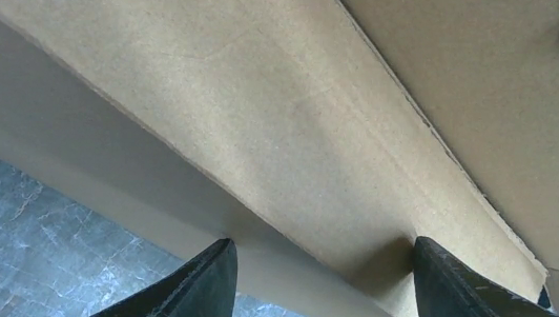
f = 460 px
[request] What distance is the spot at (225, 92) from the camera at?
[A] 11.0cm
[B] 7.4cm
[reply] A
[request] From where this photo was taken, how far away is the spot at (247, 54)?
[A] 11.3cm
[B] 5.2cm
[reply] A
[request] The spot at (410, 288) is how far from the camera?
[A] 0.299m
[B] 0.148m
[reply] B
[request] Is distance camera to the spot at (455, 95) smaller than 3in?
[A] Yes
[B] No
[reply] B
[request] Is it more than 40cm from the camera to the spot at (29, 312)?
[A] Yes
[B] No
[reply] B
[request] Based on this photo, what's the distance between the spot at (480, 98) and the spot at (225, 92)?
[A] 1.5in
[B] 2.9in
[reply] B
